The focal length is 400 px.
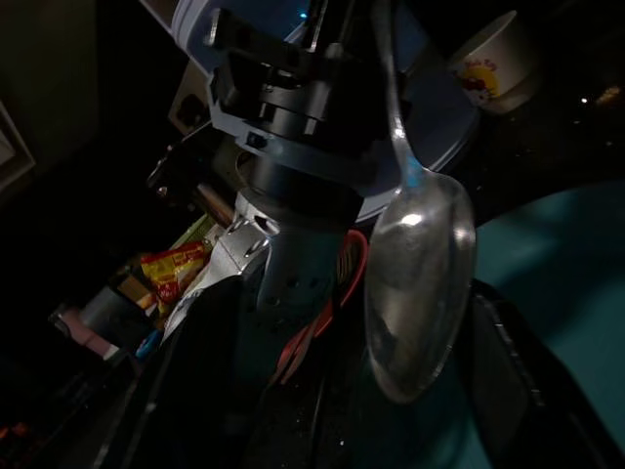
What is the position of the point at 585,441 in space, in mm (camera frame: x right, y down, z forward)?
(42, 33, 60)

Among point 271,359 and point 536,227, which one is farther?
point 536,227

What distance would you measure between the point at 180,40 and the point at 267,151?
33.9 centimetres

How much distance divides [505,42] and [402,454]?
410 millimetres

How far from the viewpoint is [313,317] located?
8.47 inches

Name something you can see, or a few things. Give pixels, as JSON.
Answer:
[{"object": "spoon bowl", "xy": [420, 264]}]

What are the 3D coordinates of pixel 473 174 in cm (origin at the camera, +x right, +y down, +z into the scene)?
(16.8, -5.4, 41.4)

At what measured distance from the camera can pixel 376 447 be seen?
23.4cm

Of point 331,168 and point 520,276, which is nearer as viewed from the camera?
point 331,168

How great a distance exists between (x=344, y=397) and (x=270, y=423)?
9.5 centimetres

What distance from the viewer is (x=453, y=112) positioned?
0.470 m

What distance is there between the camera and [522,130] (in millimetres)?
401

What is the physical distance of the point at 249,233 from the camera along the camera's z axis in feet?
0.616

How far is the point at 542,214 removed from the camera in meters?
0.258

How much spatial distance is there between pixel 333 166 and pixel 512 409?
12.1 centimetres

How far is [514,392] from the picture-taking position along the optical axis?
0.070 m

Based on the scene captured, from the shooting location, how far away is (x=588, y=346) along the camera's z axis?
0.177 metres

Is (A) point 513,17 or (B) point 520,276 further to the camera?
(A) point 513,17
